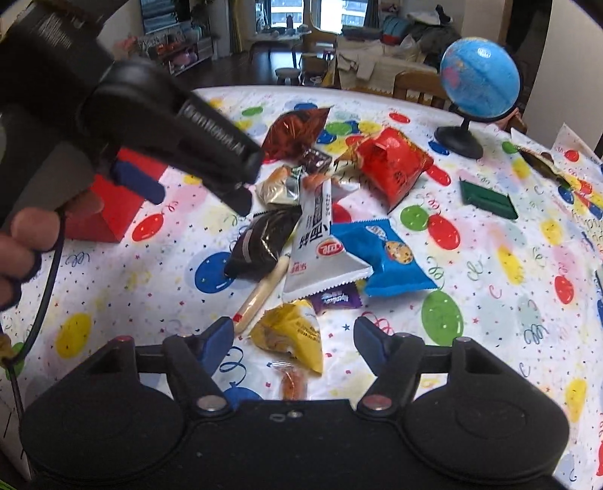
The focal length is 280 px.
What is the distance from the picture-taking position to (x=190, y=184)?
1.036 ft

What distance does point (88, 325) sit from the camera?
201 mm

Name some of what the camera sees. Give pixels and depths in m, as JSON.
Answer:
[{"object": "yellow packet", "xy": [293, 333], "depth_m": 0.168}]

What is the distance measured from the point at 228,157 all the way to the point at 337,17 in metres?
4.991

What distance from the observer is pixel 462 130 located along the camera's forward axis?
1.276ft

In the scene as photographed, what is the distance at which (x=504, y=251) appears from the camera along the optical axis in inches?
10.10

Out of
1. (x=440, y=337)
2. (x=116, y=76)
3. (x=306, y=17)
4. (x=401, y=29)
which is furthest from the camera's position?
(x=306, y=17)

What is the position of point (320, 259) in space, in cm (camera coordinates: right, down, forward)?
(1.8, 0.2, 21.0)

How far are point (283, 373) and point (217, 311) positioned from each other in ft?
0.247

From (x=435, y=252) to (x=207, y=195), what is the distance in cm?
25.4

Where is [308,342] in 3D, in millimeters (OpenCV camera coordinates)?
(8, 54, 171)

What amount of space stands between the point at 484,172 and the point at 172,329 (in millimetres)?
464

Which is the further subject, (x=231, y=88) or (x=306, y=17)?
(x=306, y=17)

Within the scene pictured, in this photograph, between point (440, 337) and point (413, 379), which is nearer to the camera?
point (413, 379)

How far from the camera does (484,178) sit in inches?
13.52

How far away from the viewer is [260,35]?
2.648 meters

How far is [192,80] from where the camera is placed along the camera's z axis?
280.6cm

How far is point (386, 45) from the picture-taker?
1628mm
